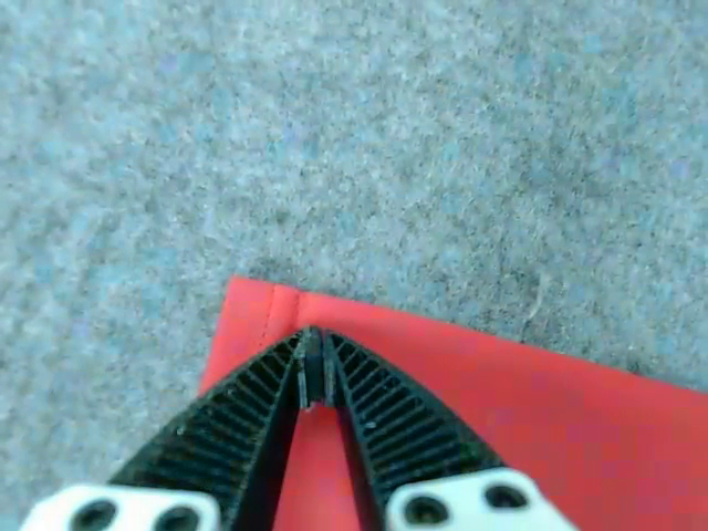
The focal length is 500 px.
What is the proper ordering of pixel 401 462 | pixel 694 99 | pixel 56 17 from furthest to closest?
pixel 694 99 → pixel 56 17 → pixel 401 462

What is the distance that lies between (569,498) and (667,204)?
0.090 meters

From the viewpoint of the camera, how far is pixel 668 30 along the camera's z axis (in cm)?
15.3

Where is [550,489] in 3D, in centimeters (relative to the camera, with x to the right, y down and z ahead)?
(5.7, 6.3, 13.8)

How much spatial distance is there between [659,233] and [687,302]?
0.022 meters

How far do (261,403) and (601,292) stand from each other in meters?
0.106

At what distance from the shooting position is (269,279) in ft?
0.441

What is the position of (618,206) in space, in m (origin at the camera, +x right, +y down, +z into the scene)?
(0.082, -0.015, 0.149)

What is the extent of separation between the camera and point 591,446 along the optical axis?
139 millimetres

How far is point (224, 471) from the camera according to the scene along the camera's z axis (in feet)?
0.270

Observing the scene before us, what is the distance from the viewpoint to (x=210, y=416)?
0.094m

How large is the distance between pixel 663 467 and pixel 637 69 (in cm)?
11.6

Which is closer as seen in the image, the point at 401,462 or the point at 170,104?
the point at 401,462

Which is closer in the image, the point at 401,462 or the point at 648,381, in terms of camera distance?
the point at 401,462

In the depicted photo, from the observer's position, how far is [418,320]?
135 millimetres

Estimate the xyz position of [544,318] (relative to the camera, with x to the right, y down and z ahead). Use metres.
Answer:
(0.059, 0.017, 0.146)

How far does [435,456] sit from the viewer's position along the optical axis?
8.5cm

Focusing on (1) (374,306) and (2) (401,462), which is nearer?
(2) (401,462)

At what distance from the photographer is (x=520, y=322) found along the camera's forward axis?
145mm

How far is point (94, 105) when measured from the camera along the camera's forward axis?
5.08 inches

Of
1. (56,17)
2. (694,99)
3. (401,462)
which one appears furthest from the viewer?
(694,99)

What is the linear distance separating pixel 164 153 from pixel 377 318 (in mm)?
70

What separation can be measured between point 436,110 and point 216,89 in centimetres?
6.1
